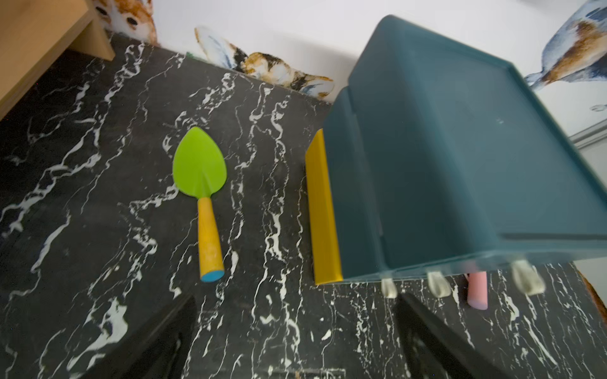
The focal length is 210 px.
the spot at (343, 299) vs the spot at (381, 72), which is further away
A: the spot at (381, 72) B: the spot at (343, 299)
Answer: B
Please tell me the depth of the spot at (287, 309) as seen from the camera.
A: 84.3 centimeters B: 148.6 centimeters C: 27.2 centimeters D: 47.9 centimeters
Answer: C
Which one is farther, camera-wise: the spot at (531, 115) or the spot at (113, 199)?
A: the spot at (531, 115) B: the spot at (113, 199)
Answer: B
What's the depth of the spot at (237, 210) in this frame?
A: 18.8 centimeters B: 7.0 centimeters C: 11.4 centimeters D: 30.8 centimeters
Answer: D
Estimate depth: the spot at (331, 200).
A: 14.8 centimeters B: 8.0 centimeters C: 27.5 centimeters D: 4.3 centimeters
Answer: C
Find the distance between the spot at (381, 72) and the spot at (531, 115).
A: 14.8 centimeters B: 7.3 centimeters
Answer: A
